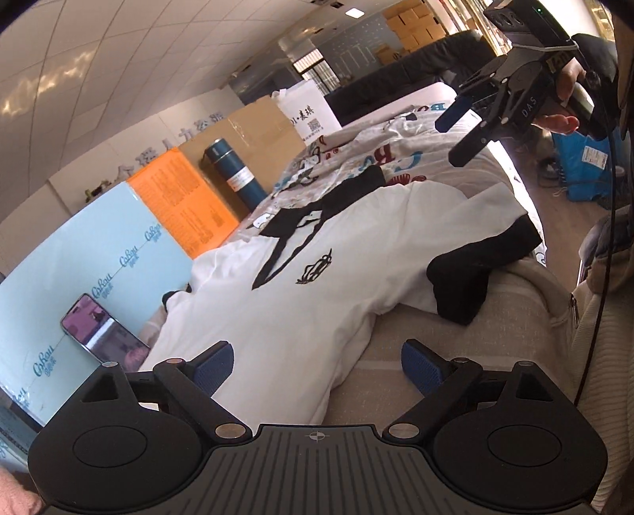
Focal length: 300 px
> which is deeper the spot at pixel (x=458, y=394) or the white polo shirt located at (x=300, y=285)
the white polo shirt located at (x=300, y=285)
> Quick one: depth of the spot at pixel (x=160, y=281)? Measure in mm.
536 millimetres
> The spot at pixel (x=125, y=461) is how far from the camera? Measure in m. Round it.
0.04 metres
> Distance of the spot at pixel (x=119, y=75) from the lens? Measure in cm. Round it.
222 centimetres
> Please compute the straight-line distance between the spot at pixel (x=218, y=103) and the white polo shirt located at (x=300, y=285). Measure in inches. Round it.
257 inches
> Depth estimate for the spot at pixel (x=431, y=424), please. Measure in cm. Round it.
6 centimetres
